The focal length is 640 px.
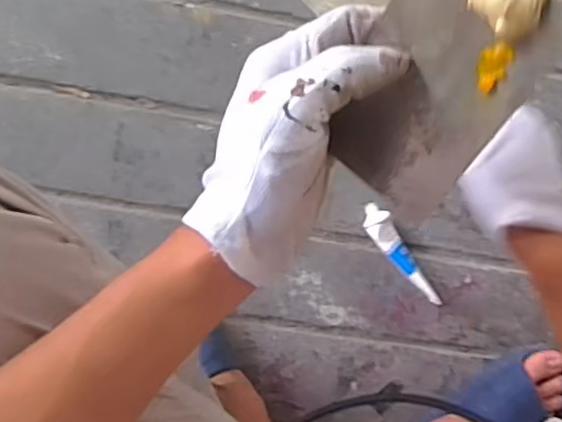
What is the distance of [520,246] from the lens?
41.8 centimetres

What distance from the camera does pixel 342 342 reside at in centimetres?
77.0

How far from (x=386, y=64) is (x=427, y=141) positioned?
4.7 centimetres

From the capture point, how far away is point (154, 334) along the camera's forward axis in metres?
0.313

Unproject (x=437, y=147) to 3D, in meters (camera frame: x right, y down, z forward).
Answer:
(0.075, -0.030, 0.298)

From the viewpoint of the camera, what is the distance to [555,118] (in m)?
0.758

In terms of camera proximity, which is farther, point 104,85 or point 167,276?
point 104,85

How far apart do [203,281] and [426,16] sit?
0.155m

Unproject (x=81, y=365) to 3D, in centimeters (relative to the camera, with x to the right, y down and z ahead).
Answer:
(-9.3, 7.3, 32.4)

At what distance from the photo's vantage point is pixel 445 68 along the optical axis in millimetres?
278

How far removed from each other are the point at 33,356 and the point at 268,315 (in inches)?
17.79

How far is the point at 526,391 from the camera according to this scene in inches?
28.22

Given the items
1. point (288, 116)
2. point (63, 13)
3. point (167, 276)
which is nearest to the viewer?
point (288, 116)

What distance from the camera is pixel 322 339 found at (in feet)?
2.533

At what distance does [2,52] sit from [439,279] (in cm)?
57.0

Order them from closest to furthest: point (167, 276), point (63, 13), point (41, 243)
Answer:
point (167, 276)
point (41, 243)
point (63, 13)

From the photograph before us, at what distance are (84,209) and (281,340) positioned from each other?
0.272m

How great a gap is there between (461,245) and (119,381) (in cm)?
52.7

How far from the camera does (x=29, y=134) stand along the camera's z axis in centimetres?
76.3

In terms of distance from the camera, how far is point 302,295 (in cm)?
76.8

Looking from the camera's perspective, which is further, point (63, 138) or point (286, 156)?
point (63, 138)

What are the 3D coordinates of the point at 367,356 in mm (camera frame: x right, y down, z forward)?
(104, 173, 767)

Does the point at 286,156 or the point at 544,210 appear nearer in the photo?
the point at 286,156
